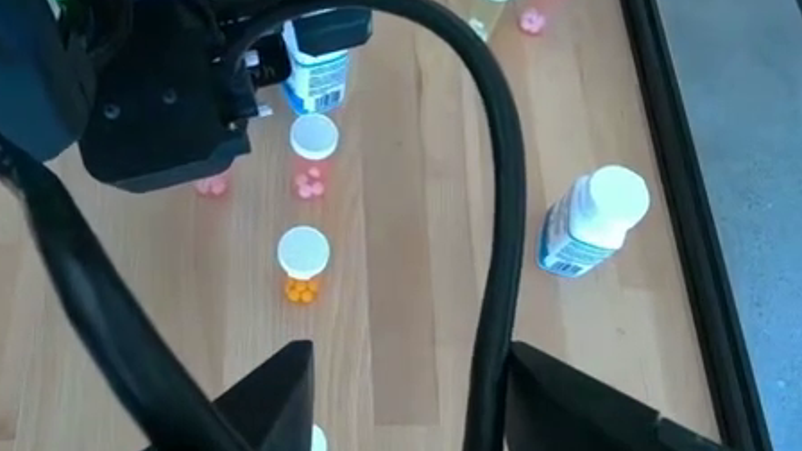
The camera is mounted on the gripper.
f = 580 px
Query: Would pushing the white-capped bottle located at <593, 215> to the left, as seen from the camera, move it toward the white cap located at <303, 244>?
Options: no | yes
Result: yes
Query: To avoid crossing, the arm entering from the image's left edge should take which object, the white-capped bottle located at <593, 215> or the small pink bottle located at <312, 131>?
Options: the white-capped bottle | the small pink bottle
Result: the small pink bottle
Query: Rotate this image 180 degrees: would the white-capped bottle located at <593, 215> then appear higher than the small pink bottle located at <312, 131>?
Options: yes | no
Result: yes
